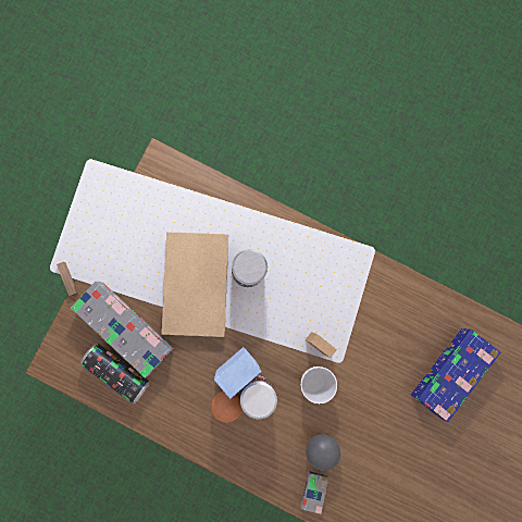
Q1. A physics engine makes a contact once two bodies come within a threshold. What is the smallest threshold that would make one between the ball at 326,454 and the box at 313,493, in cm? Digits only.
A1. 1.9

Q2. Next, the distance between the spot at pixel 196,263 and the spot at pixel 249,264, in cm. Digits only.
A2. 13.8

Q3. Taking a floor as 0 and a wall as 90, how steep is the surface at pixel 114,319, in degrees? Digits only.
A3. 0

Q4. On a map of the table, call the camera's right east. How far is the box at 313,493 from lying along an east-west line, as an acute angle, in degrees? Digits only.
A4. 77

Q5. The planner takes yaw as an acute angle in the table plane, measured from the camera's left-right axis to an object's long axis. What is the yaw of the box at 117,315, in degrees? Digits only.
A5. 42

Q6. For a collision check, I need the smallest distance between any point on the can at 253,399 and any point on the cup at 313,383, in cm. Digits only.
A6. 5.1

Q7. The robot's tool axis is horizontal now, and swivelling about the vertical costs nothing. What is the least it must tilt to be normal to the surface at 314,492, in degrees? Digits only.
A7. 90

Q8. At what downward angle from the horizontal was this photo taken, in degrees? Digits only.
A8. 84

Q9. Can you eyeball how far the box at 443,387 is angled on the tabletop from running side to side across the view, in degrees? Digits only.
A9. 51

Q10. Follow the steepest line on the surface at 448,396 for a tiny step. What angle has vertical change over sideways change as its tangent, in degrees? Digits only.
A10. 0

